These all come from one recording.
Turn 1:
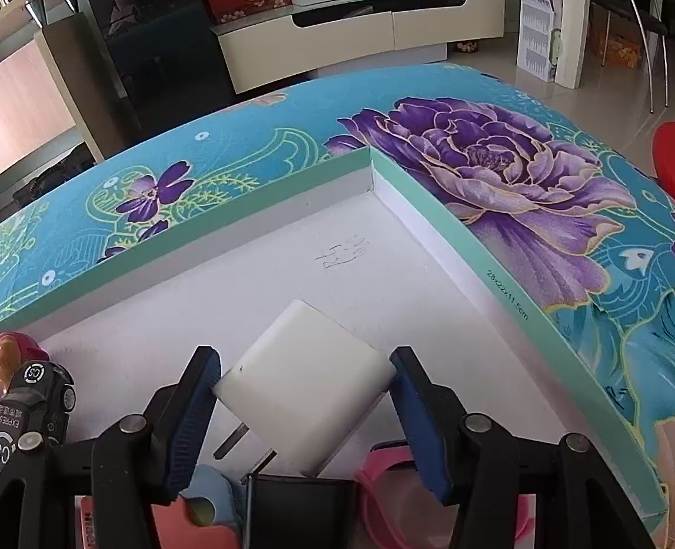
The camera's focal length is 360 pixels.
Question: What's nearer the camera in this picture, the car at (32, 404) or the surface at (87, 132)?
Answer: The car at (32, 404).

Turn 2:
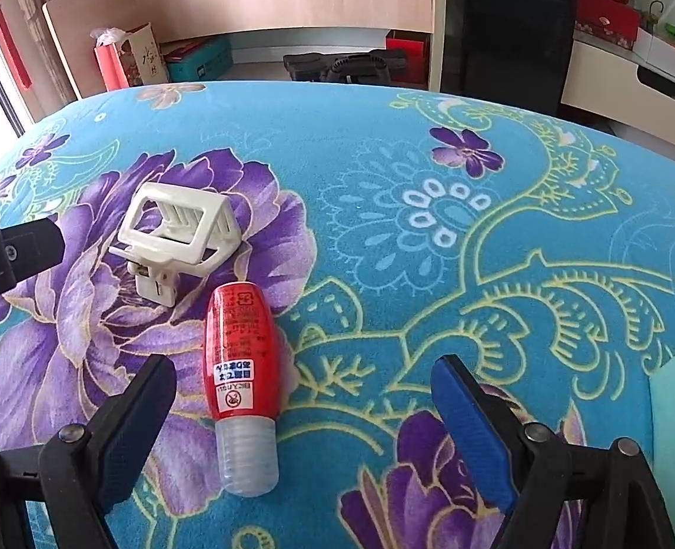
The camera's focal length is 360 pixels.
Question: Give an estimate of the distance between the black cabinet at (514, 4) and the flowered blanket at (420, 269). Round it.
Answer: 41 inches.

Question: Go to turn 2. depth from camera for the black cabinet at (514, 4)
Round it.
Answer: 28 inches.

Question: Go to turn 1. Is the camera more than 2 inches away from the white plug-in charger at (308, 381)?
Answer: Yes.

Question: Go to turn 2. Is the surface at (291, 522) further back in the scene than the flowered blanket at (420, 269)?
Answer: No.

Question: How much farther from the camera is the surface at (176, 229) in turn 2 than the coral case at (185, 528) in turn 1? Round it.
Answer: 3 inches.

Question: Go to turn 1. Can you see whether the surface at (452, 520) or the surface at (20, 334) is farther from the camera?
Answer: The surface at (20, 334).

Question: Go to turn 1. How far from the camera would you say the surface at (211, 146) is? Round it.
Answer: 11 inches.

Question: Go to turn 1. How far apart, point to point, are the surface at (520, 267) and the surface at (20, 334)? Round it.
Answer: 11 inches.

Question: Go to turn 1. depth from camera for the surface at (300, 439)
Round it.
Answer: 3 inches.

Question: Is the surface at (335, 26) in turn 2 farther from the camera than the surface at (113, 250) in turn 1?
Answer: Yes.

